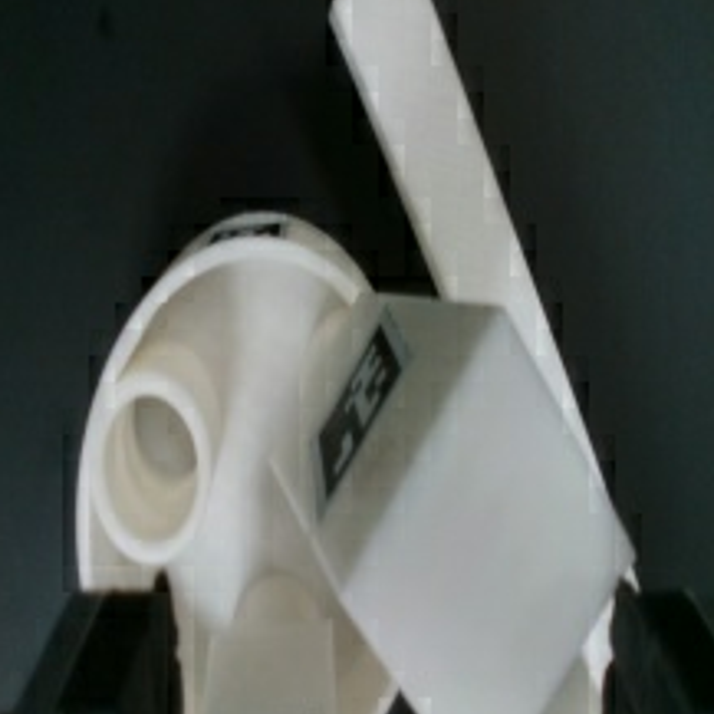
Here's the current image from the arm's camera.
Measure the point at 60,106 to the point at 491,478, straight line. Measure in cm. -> 14.3 centimeters
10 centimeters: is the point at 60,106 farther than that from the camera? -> yes
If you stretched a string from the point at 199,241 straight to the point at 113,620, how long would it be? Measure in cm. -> 9.3 centimeters
